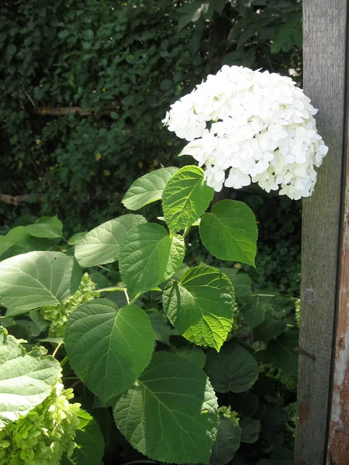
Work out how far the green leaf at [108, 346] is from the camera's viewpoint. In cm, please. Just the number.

92.5

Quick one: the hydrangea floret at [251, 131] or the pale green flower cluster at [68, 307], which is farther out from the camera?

pale green flower cluster

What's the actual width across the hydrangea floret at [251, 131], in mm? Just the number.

181

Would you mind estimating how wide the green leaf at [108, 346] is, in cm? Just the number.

10.7

